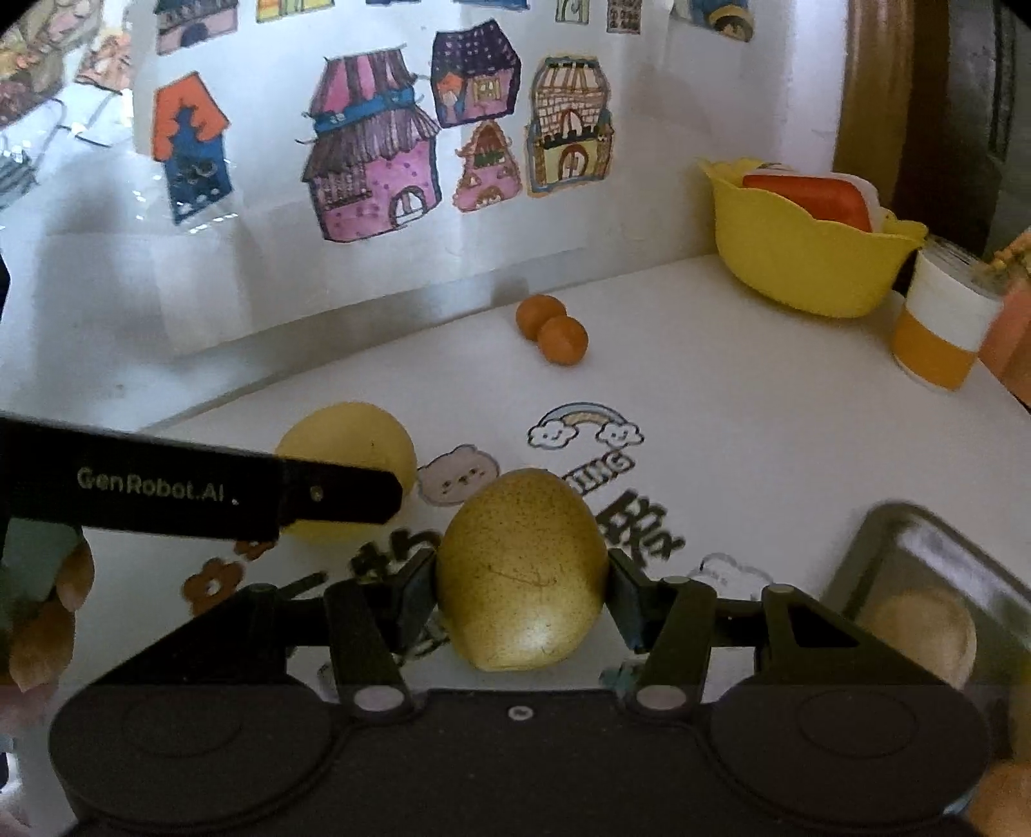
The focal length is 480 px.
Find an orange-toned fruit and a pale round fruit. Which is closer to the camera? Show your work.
Orange-toned fruit: at (535, 312), depth: about 29.8 cm
Pale round fruit: at (520, 559), depth: about 11.6 cm
Depths: 11.6 < 29.8
Closer to the camera: pale round fruit
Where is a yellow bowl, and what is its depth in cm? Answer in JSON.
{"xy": [828, 268], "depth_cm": 28.7}
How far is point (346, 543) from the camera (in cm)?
19.5
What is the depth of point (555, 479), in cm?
13.5
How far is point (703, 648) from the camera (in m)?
0.068
